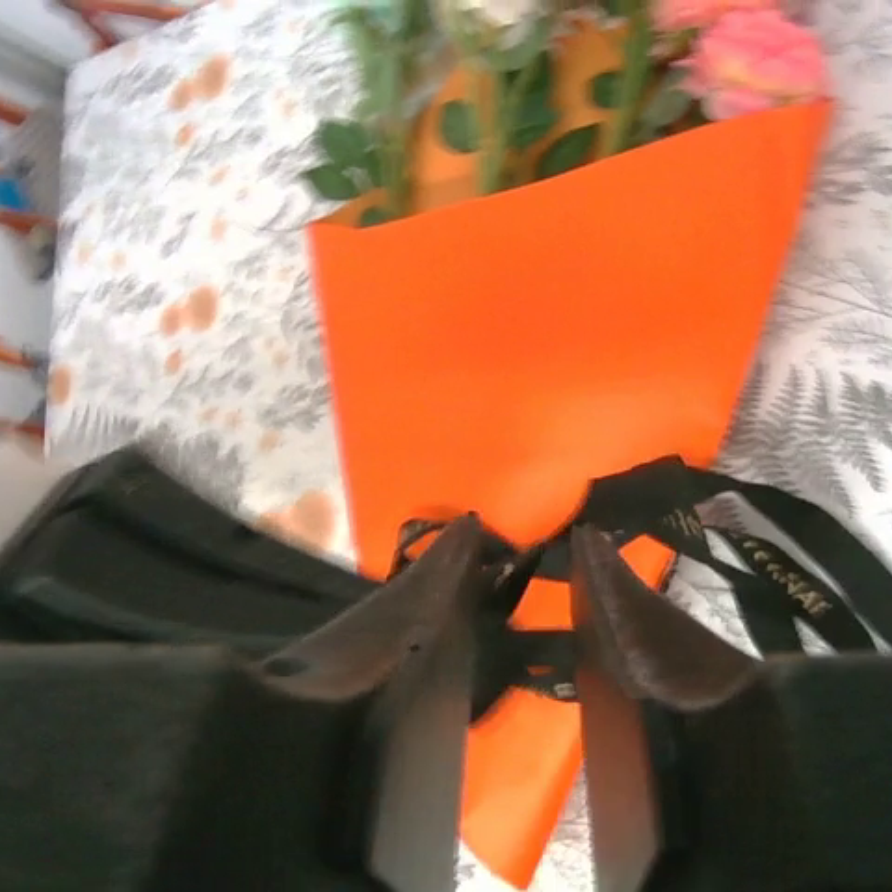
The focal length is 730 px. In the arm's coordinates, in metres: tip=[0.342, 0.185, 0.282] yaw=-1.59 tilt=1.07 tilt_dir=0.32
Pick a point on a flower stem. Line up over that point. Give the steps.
Flower stem: at (636, 45)
Spot straight below the gripper: (792, 529)
Error right in the picture: about -0.068 m
Error up in the picture: about 0.264 m
Picture right, in the arm's axes = (cos(yaw), sin(yaw)) = (cos(-1.59), sin(-1.59)) = (-0.019, -1.000)
Picture up, in the arm's axes = (-sin(yaw), cos(yaw)) = (1.000, -0.019)
Move = error right * picture right + error up * picture up = -0.068 * (-0.019, -1.000) + 0.264 * (1.000, -0.019) = (0.265, 0.063) m
Target = tip + move = (0.342, 0.185) + (0.265, 0.063) = (0.607, 0.248) m
Distance to move = sqrt(0.265^2 + 0.063^2) = 0.272 m
Lined up before moving (within 0.02 m)? 0.272 >= 0.02, so no
